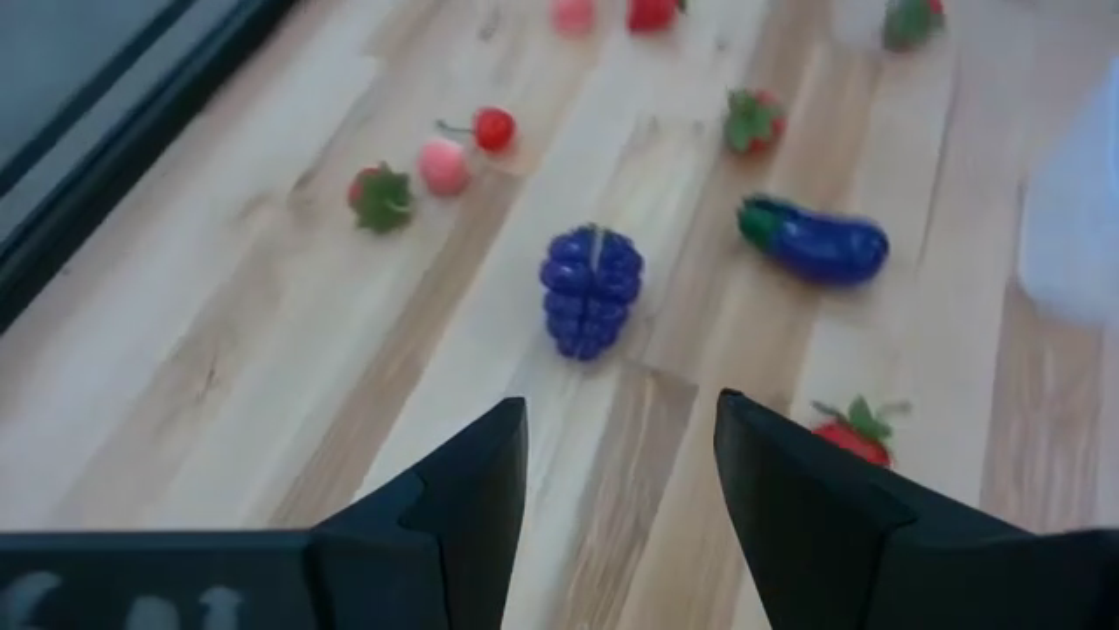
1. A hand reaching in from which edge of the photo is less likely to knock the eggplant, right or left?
Left.
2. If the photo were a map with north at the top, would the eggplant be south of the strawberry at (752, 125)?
Yes.
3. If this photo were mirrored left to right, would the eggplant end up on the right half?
No.
